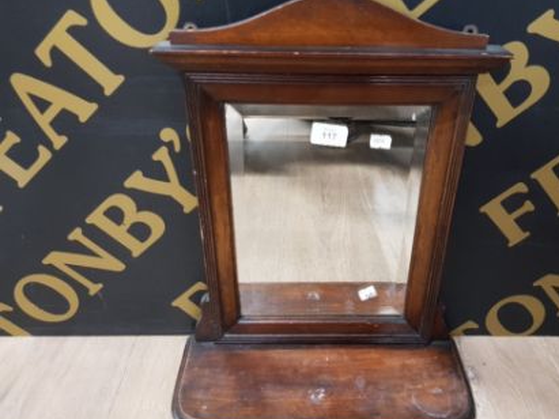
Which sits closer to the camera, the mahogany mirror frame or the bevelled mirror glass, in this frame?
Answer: the mahogany mirror frame
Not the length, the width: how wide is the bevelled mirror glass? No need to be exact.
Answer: about 278 millimeters
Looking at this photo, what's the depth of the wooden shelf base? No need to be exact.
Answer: about 1044 millimeters
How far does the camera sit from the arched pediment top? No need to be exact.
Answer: about 833 millimeters
